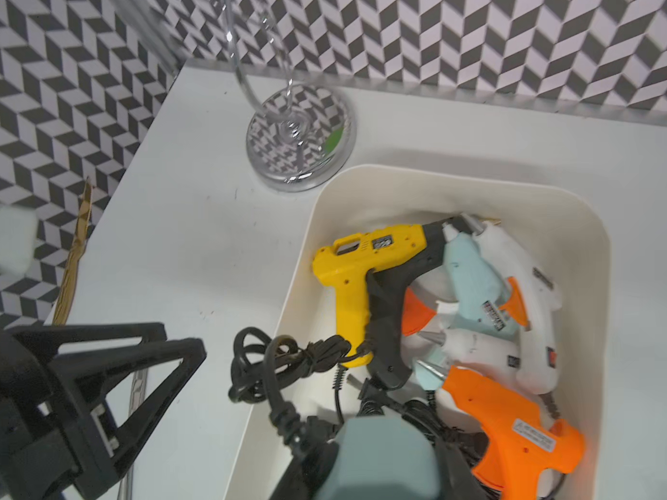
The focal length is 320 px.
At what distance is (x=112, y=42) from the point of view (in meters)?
0.504

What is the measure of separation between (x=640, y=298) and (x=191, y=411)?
0.464 meters

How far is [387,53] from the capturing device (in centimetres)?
43.3

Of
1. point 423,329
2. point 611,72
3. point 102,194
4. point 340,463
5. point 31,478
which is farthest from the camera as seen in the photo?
point 102,194

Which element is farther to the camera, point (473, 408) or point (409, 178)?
point (409, 178)

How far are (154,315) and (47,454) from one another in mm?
254

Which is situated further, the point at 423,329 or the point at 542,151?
the point at 542,151

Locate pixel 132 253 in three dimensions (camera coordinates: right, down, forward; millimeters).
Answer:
(-263, 5, 428)

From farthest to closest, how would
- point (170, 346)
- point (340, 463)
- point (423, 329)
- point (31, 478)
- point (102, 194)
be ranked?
point (102, 194)
point (423, 329)
point (170, 346)
point (31, 478)
point (340, 463)

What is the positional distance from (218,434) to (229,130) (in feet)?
1.205

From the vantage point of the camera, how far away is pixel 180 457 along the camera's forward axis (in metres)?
0.326

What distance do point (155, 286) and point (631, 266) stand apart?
0.527 metres

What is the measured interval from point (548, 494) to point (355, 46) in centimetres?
49.1

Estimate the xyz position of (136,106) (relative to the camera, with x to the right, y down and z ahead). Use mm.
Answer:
(-324, -218, 549)

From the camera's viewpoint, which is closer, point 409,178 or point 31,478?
point 31,478

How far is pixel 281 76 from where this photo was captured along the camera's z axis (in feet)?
1.656

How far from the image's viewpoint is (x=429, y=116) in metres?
0.426

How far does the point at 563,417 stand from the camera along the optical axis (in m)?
0.241

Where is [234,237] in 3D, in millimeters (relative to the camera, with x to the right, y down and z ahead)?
(-122, -14, 404)

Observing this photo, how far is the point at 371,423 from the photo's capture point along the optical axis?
80mm

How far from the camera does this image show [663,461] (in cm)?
25.5

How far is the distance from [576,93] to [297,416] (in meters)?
0.467

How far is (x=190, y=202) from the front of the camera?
43.9 cm
